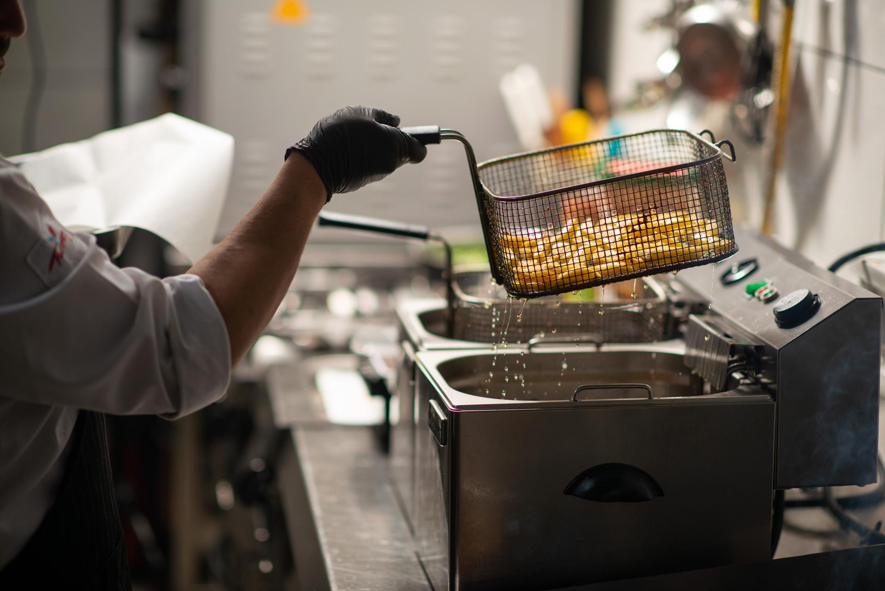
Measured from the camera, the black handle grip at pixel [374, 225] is one thousand three hundred seven millimetres away.
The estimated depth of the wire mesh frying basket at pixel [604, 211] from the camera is one thousand sixty-three millimetres.
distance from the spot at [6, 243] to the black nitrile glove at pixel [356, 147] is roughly two hundred eighty-nine millimetres
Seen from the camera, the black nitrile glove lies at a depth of one thousand thirty-three millimetres.
